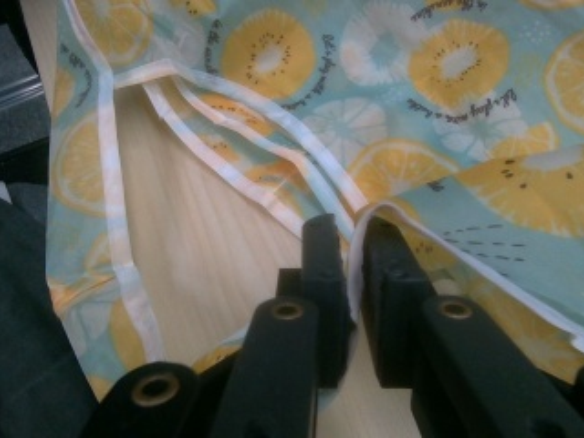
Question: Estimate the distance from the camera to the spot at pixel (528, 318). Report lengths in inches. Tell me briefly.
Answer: Maybe 4.5 in.

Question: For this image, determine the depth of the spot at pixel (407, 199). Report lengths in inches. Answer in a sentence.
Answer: Its depth is about 5.3 in.

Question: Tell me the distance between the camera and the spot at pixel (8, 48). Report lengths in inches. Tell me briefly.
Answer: Approximately 44.8 in.

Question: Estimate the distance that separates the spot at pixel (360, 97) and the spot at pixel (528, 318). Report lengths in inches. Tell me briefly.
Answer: Best guess: 4.8 in.

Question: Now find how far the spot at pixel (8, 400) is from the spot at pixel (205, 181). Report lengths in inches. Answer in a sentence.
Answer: I'd say 5.7 in.

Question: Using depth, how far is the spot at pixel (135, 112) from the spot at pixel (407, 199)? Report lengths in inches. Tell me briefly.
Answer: Roughly 6.2 in in a straight line.

